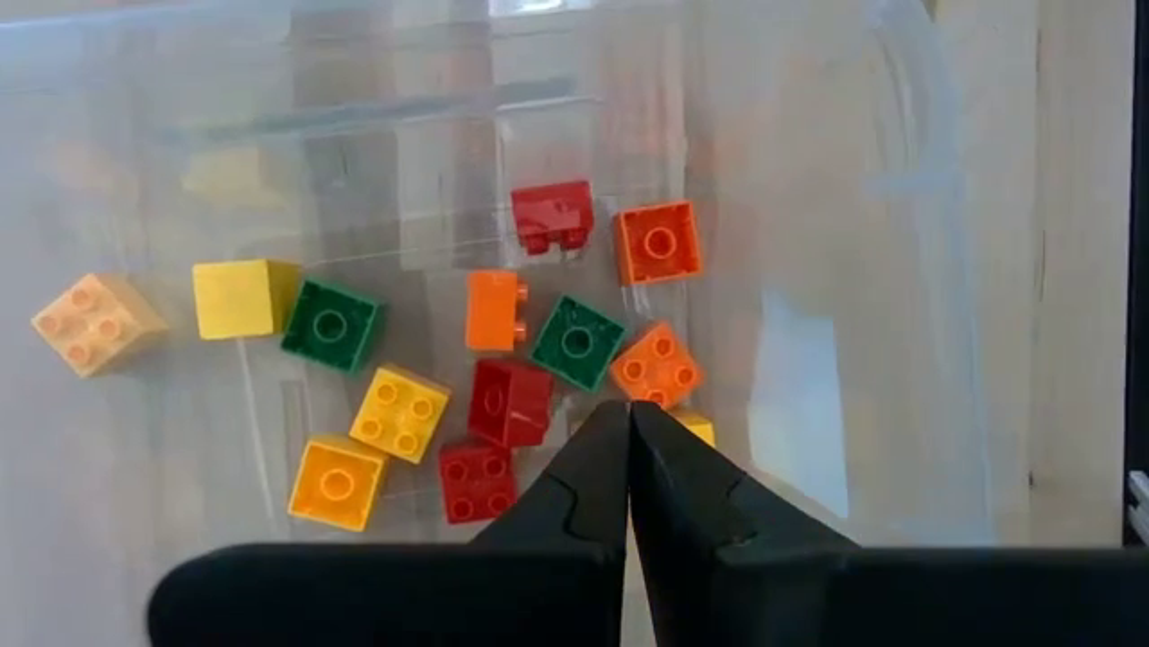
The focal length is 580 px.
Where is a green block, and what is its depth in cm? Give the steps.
Position in the image: (580, 338)
Opposite edges: (545, 326), (610, 361)
Size in pixels = sqrt((610 - 545)^2 + (361 - 326)^2) = 74 px
Actual size: about 3.2 cm
Distance from the camera = focal length * actual size / size in pixels = 580 * 3.2 / 74 = 25.1 cm
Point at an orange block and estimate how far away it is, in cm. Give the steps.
Position in the image: (656, 371)
Opposite edges: (634, 345), (682, 399)
Size in pixels = sqrt((682 - 634)^2 + (399 - 345)^2) = 72 px
Actual size: about 3.2 cm
Distance from the camera = focal length * actual size / size in pixels = 580 * 3.2 / 72 = 25.8 cm
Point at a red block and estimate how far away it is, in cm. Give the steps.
Position in the image: (508, 416)
Opposite edges: (506, 447), (516, 359)
Size in pixels = sqrt((516 - 506)^2 + (447 - 359)^2) = 89 px
Actual size: about 3.7 cm
Distance from the camera = focal length * actual size / size in pixels = 580 * 3.7 / 89 = 24.1 cm
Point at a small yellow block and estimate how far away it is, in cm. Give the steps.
Position in the image: (245, 288)
Opposite edges: (245, 260), (250, 335)
Size in pixels = sqrt((250 - 245)^2 + (335 - 260)^2) = 75 px
Actual size: about 3.0 cm
Distance from the camera = focal length * actual size / size in pixels = 580 * 3.0 / 75 = 23.2 cm
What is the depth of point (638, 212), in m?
0.247
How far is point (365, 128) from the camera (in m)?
0.261
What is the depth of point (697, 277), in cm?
27.7
